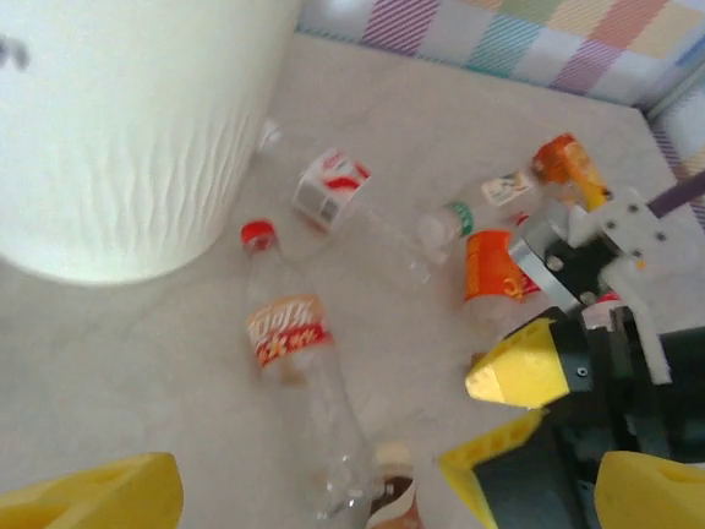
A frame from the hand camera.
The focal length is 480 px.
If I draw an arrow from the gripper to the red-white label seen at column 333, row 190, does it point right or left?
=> Left.
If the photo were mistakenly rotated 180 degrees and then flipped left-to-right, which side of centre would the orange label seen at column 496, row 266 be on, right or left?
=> Right.
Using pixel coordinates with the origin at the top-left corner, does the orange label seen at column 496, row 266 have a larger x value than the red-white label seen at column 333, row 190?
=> Yes.
